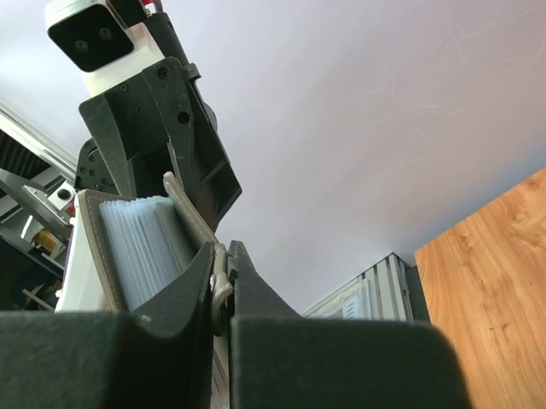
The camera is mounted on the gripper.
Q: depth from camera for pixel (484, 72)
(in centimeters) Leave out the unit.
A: 53.9
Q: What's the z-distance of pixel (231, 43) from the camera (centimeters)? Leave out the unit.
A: 56.9
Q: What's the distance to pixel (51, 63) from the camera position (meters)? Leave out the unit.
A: 0.622
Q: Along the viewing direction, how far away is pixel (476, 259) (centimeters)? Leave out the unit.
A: 54.9
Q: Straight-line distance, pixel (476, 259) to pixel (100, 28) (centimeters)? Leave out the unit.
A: 55.0
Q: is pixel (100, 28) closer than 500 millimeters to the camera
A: Yes
